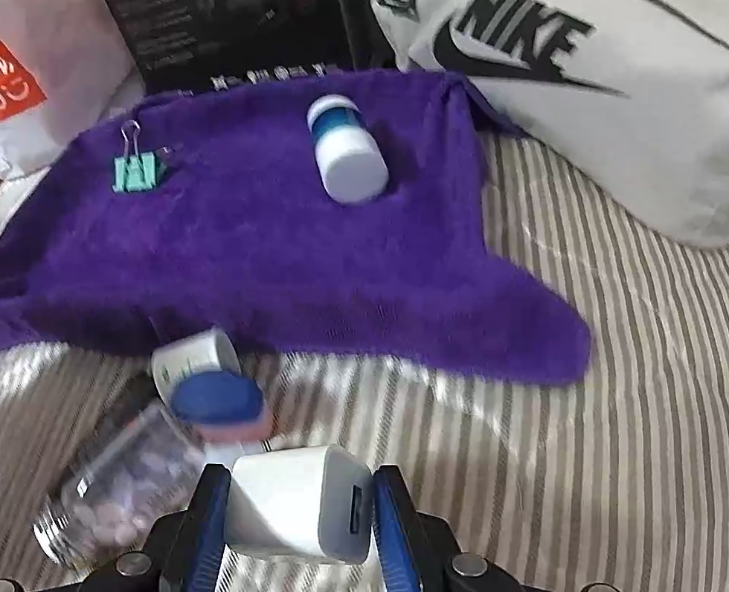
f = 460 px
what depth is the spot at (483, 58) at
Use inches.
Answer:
Approximately 10.0in.
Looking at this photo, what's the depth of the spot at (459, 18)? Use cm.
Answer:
Approximately 25.5cm.
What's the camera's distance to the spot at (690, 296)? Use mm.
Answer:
Approximately 197mm.
